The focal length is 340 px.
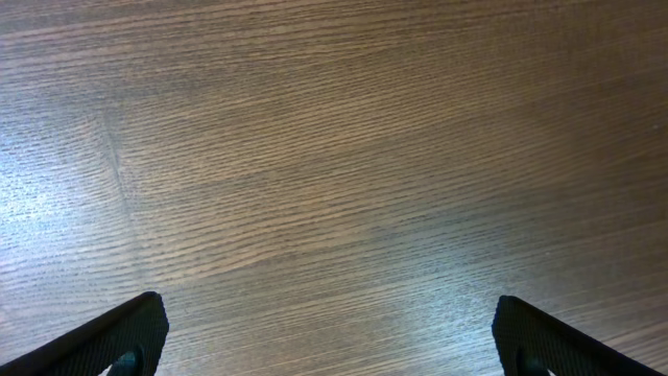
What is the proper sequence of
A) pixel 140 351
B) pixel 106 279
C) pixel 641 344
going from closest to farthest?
pixel 140 351, pixel 106 279, pixel 641 344

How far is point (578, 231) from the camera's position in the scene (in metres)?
0.224

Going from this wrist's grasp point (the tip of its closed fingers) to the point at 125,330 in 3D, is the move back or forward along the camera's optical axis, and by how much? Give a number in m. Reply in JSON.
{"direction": "back", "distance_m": 0.018}

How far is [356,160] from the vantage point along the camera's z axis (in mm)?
199

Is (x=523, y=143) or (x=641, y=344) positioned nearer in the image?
(x=523, y=143)

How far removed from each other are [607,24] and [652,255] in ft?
0.524

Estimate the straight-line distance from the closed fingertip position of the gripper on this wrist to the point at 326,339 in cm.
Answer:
12.7

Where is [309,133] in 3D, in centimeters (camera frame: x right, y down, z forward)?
(-1.2, -3.1, 19.4)

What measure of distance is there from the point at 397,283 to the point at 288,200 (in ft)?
0.279

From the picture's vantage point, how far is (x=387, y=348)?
21.3 centimetres

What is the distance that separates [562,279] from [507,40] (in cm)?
16.0

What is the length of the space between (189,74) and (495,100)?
7.08 inches

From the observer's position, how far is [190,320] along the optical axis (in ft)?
0.639

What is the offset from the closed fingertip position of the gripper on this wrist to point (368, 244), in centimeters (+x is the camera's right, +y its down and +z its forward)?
(2.3, 0.0, 11.0)

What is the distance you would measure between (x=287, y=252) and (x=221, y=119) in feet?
0.275

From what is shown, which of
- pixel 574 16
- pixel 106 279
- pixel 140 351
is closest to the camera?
pixel 140 351

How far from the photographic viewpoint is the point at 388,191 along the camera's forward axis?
0.668 ft

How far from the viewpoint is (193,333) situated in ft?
0.642

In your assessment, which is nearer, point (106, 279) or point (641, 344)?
point (106, 279)

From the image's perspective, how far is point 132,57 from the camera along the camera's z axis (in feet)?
0.583

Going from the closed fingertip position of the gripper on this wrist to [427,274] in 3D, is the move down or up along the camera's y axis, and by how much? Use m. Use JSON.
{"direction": "down", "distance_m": 0.020}

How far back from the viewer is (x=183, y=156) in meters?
0.186

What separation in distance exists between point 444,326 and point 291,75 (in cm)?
18.1

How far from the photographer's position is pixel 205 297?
195 mm

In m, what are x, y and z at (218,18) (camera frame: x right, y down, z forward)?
(-0.061, -0.091, 0.182)

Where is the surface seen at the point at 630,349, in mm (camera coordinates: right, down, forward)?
(213, 115, 238)
